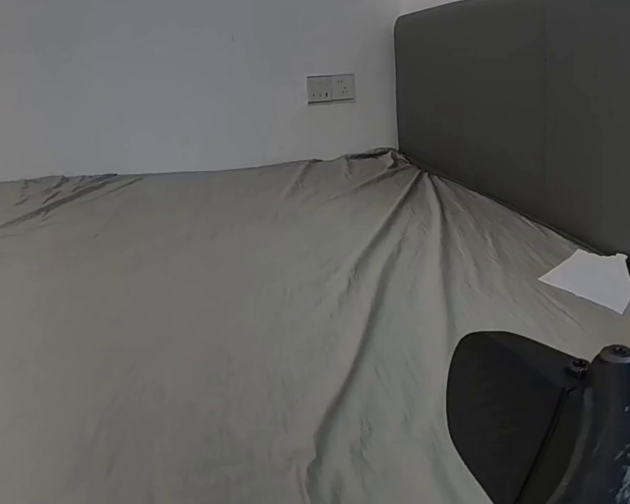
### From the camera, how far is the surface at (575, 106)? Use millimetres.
661mm

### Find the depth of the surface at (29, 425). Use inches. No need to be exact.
14in

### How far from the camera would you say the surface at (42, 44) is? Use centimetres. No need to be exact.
102cm

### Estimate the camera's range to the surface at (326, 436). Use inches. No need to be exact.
16in

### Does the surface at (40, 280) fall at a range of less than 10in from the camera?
no

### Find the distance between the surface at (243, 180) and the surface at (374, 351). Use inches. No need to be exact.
33in

